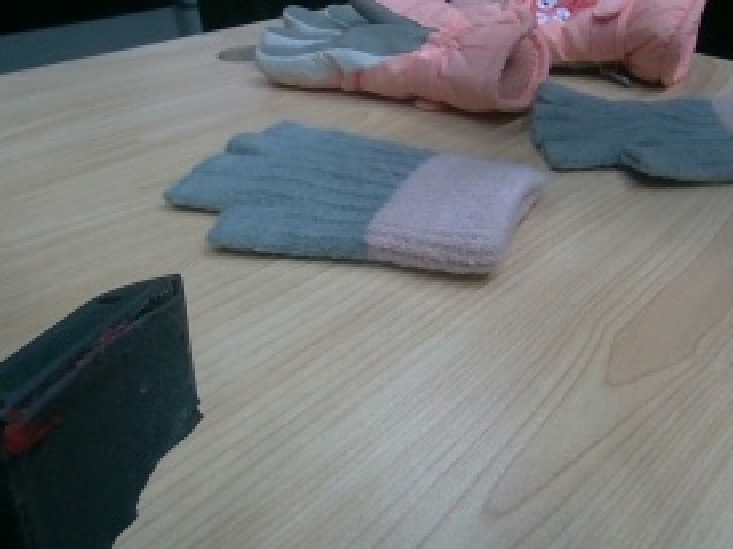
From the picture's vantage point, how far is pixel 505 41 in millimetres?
320

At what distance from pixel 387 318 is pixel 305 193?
0.263ft

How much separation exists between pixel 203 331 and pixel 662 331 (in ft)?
0.506

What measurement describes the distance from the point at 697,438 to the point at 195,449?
0.137m

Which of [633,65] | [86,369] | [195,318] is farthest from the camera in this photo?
[633,65]

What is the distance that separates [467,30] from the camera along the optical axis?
342mm

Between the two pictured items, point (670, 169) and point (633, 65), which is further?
point (633, 65)

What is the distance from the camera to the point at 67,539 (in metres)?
0.065

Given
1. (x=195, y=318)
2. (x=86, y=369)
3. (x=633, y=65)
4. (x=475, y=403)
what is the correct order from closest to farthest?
(x=86, y=369) < (x=475, y=403) < (x=195, y=318) < (x=633, y=65)

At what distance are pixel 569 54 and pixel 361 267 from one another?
266mm

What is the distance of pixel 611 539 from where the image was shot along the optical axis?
0.130 m

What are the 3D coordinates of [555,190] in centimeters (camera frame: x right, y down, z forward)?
(9.0, -4.0, 26.8)

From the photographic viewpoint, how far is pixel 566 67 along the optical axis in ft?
1.326

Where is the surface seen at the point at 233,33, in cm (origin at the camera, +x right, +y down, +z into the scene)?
(-11.8, -21.6, 53.2)

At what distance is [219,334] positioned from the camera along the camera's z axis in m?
0.199

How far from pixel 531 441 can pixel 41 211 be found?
0.238 m

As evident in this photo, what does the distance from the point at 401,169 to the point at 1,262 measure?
0.546 ft

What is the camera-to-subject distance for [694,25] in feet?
1.143

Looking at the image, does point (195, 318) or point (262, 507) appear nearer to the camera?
point (262, 507)

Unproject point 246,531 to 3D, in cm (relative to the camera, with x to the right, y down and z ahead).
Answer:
(-2.8, 6.1, 14.0)

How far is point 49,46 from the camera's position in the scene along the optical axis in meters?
1.490

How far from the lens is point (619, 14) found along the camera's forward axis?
0.368 meters
